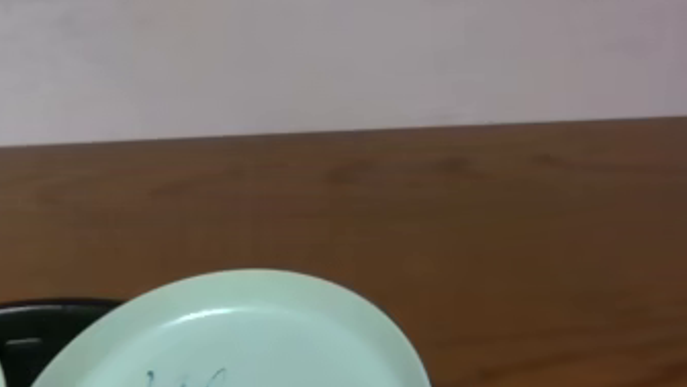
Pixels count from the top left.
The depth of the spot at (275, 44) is 577 mm.
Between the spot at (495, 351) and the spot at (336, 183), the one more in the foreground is the spot at (495, 351).
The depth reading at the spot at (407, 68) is 598 mm.
